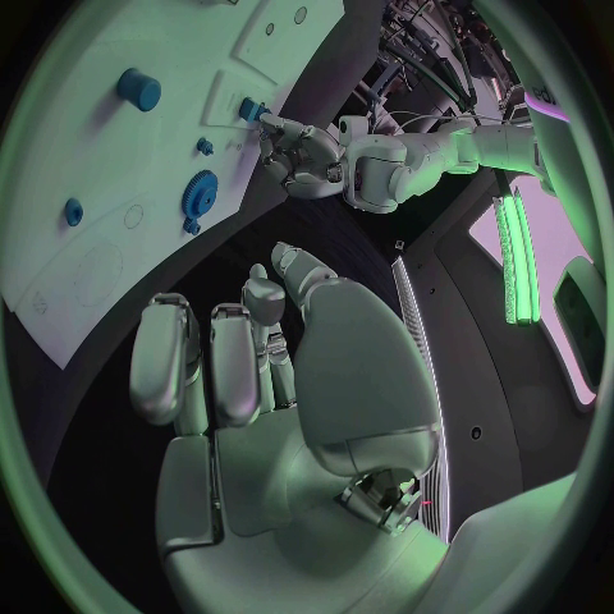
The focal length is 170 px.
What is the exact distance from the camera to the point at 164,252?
20.1cm

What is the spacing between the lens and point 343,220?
234.3 cm

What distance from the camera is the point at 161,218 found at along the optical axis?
6.29 inches

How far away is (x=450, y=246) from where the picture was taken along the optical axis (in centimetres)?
180.6

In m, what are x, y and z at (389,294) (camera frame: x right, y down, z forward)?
(1.263, -0.141, 2.314)

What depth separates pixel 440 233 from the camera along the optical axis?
6.883 ft

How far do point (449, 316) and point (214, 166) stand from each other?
212.1 cm

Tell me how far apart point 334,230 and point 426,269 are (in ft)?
4.63

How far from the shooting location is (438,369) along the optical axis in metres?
1.32

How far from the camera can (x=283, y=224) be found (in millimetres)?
1417

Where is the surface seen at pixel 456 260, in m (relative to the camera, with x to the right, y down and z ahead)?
(1.947, -0.474, 1.644)

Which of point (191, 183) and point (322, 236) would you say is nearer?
point (191, 183)

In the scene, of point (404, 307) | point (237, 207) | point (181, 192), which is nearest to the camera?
point (181, 192)

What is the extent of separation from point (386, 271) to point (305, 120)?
268.4 cm

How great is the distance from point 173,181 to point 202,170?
0.154 feet

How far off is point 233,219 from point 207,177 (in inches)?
8.17

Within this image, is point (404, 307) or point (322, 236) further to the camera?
point (404, 307)

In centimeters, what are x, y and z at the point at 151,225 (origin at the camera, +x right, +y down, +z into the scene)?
(-17.8, -7.7, 14.9)

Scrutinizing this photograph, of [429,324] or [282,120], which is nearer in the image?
[282,120]

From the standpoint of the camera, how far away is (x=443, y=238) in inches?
78.89

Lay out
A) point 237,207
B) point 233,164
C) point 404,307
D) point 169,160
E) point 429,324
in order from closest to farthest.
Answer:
point 169,160, point 233,164, point 237,207, point 429,324, point 404,307

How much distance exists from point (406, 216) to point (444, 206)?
78.9 cm

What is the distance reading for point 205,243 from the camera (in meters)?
0.33
